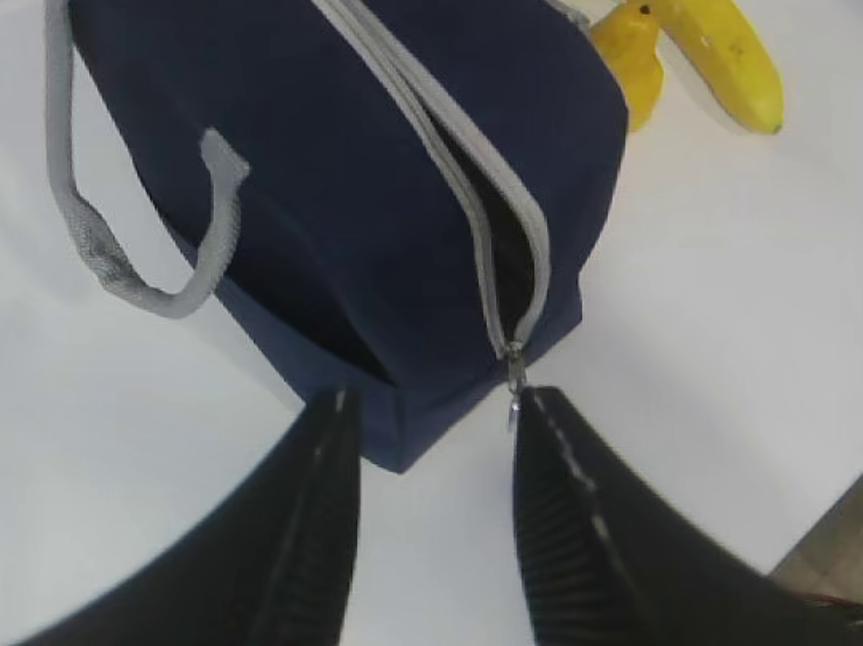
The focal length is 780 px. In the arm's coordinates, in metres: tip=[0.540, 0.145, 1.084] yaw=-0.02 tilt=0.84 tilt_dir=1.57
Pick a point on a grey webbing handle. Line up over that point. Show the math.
Grey webbing handle: at (101, 254)
Where the gripper would land: (435, 578)
Error right in the image ≈ -0.141 m
Error up in the image ≈ 0.117 m
Image right, in the arm's axes = (cos(yaw), sin(yaw)) = (cos(-0.02), sin(-0.02)) = (1.000, -0.020)
Image up, in the arm's axes = (-sin(yaw), cos(yaw)) = (0.020, 1.000)
Move = error right × image right + error up × image up = -0.141 × (1.000, -0.020) + 0.117 × (0.020, 1.000) = (-0.139, 0.120) m
Target = tip + move = (0.540, 0.145) + (-0.139, 0.120) = (0.401, 0.265) m
Distance to move = √((-0.139)² + 0.120²) = 0.184 m
Lined up before moving (within 0.02 m)? 0.184 ≥ 0.02, so no
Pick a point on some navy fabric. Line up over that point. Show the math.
Navy fabric: at (350, 283)
Where the gripper would land: (435, 578)
Error right in the image ≈ -0.026 m
Error up in the image ≈ 0.067 m
Image right, in the arm's axes = (cos(yaw), sin(yaw)) = (cos(-0.02), sin(-0.02)) = (1.000, -0.020)
Image up, in the arm's axes = (-sin(yaw), cos(yaw)) = (0.020, 1.000)
Move = error right × image right + error up × image up = -0.026 × (1.000, -0.020) + 0.067 × (0.020, 1.000) = (-0.025, 0.068) m
Target = tip + move = (0.540, 0.145) + (-0.025, 0.068) = (0.515, 0.213) m
Distance to move = √((-0.025)² + 0.068²) = 0.072 m
Lined up before moving (within 0.02 m)? 0.072 ≥ 0.02, so no
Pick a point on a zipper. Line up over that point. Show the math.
Zipper: at (413, 88)
Where the gripper would land: (435, 578)
Error right in the image ≈ -0.008 m
Error up in the image ≈ 0.126 m
Image right, in the arm's axes = (cos(yaw), sin(yaw)) = (cos(-0.02), sin(-0.02)) = (1.000, -0.020)
Image up, in the arm's axes = (-sin(yaw), cos(yaw)) = (0.020, 1.000)
Move = error right × image right + error up × image up = -0.008 × (1.000, -0.020) + 0.126 × (0.020, 1.000) = (-0.005, 0.126) m
Target = tip + move = (0.540, 0.145) + (-0.005, 0.126) = (0.535, 0.271) m
Distance to move = √((-0.005)² + 0.126²) = 0.126 m
Lined up before moving (within 0.02 m)? 0.126 ≥ 0.02, so no
